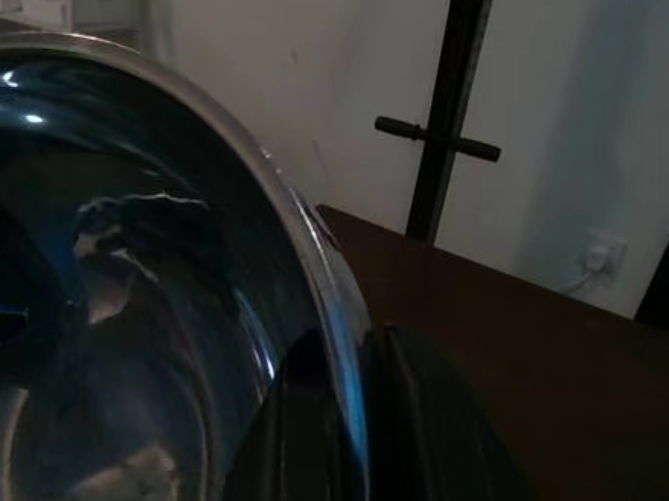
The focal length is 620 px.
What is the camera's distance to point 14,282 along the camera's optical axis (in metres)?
0.151

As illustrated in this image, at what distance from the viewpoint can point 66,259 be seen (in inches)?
5.82

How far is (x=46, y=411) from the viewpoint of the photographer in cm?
14.8

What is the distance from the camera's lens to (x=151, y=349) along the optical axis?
0.464 feet

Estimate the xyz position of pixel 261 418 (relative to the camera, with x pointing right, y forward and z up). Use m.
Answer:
(-0.009, 0.077, -0.021)

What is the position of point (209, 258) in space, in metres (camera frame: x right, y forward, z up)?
(-0.027, 0.131, -0.002)

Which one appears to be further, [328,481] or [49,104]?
[49,104]

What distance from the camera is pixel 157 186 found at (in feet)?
0.427

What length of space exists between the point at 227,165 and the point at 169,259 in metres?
0.038

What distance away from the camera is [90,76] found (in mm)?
116

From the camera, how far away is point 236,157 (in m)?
0.098

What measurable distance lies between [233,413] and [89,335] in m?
0.045

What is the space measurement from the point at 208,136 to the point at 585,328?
0.438 m

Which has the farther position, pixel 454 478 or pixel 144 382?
pixel 144 382

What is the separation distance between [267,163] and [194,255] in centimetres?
4.6

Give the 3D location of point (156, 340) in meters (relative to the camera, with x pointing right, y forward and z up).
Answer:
(-0.042, 0.141, -0.021)

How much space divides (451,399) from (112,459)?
0.311 feet

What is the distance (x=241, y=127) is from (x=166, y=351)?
0.212 ft

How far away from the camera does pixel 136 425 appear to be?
0.140 meters

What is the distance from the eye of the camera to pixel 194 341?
13.6cm

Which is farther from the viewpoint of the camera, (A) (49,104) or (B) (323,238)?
(A) (49,104)
